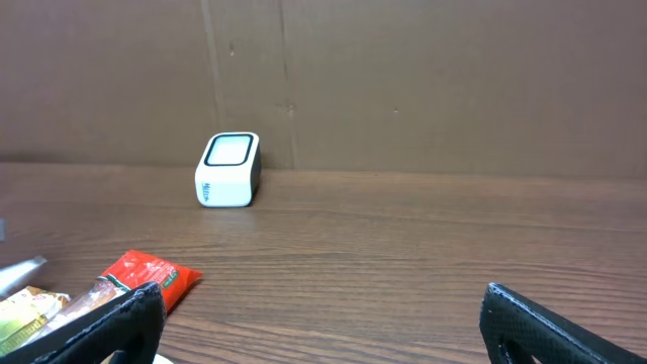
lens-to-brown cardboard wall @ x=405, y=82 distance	571 millimetres
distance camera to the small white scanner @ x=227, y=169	524 millimetres
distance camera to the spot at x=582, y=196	523 millimetres
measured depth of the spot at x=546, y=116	551 millimetres
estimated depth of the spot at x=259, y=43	589 millimetres
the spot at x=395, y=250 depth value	419 millimetres
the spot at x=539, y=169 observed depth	588 millimetres
